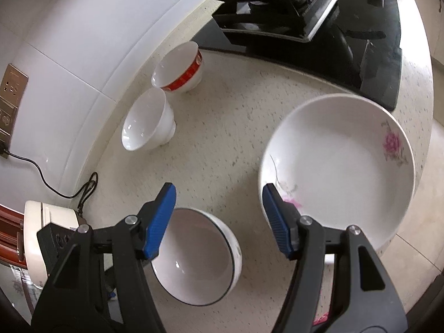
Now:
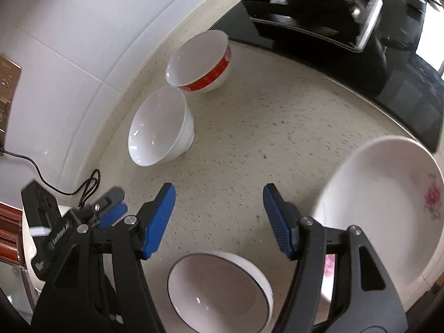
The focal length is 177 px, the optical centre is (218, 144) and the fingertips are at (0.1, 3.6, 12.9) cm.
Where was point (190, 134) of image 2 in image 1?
[171, 124]
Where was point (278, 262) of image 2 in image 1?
[248, 228]
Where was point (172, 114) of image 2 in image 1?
[157, 110]
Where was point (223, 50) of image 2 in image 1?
[194, 55]
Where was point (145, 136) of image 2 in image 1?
[136, 129]
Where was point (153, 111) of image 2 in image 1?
[142, 110]
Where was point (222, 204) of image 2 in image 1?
[198, 178]
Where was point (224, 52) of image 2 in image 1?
[195, 57]
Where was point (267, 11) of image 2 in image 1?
[233, 21]
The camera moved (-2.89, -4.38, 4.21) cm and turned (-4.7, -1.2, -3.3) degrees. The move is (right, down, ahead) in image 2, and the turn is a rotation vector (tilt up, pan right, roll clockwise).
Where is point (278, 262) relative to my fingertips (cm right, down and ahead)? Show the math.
In image 1: (248, 228)
Lens distortion: too large to triangulate
Estimated depth ≈ 13.9 cm
Right of the camera ≈ 6.0 cm
Down from the camera ≈ 11.7 cm
From the fingertips = (right, down, depth) − fingertips = (6.0, 11.7, 13.9) − (0.1, 3.6, 12.9) = (5.9, 8.1, 1.0) cm
Is that point where the fingertips would close? no
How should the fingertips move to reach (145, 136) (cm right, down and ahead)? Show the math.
In image 1: (136, 129)
Lens distortion: small
Corrected for the turn = (136, 129) rotated by (4.7, 1.2, 3.3) degrees = (141, 110)
Disparity in y = 110 − 136 = -26 px
Pixels from centre = 110 − 144 = -34 px
Depth = (focal length × move down − pixels from centre × move ahead) ÷ disparity = (177 × (-4.38) − (-34) × 4.21) ÷ (-26) = (-775.26 − (-143.14)) ÷ (-26) = -632.12 ÷ (-26) = 24.3 cm
Right of the camera ≈ -10.8 cm
Down from the camera ≈ -1.3 cm
From the fingertips = (right, down, depth) − fingertips = (-10.8, -1.3, 24.3) − (0.1, 3.6, 12.9) = (-10.9, -4.9, 11.4) cm
Is that point where the fingertips would close? no
